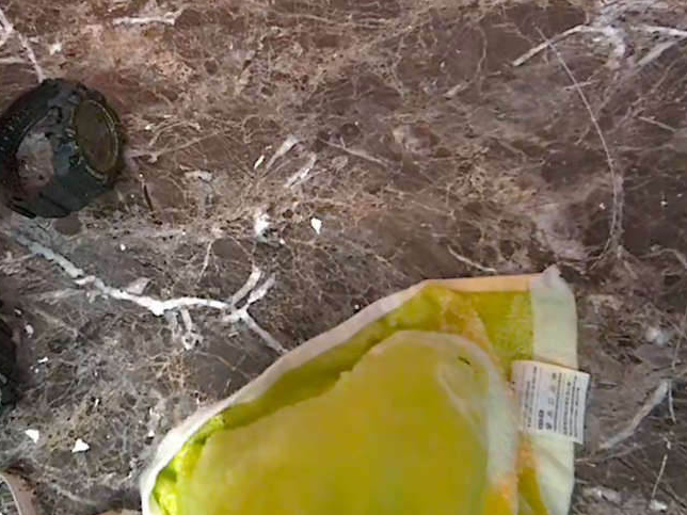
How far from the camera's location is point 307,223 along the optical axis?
0.385m

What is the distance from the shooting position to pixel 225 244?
0.385 metres

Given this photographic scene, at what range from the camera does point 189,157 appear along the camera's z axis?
1.329ft

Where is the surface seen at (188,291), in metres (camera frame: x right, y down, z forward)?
(-0.085, 0.017, 0.379)

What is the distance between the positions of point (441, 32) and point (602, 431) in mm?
214

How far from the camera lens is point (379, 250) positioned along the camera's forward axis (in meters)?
0.377

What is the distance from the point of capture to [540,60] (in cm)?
40.3

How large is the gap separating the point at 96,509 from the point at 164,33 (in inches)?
10.30

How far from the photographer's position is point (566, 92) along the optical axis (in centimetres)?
39.6

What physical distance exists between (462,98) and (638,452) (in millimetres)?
184

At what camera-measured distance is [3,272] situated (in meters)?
0.393

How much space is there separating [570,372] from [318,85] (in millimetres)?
196

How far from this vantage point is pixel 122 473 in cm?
35.1

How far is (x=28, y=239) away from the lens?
0.398 metres

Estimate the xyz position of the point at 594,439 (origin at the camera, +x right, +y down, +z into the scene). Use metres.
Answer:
(0.110, 0.076, 0.341)

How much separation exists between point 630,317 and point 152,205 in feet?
0.825

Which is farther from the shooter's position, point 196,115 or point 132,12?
point 132,12

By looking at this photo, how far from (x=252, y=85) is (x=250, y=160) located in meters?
0.046

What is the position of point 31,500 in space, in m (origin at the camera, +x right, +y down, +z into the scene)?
(-0.159, 0.114, 0.349)
